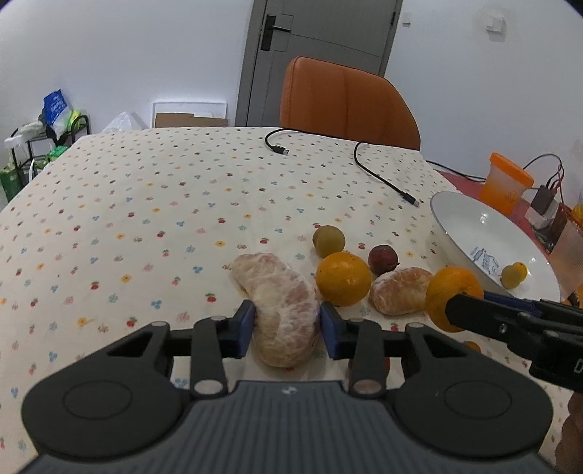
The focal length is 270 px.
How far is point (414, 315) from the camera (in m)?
0.185
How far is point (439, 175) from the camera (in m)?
0.460
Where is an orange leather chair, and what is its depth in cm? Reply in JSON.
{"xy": [346, 101], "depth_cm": 61.9}
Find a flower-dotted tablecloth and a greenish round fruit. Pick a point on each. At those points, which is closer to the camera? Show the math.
Flower-dotted tablecloth: pixel (146, 204), depth ≈ 23.4 cm
Greenish round fruit: pixel (328, 240), depth ≈ 21.1 cm
Comparison: 21.1 < 23.4
Closer: greenish round fruit
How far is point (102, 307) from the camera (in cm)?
14.3
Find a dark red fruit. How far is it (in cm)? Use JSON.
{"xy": [383, 257], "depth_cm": 20.6}
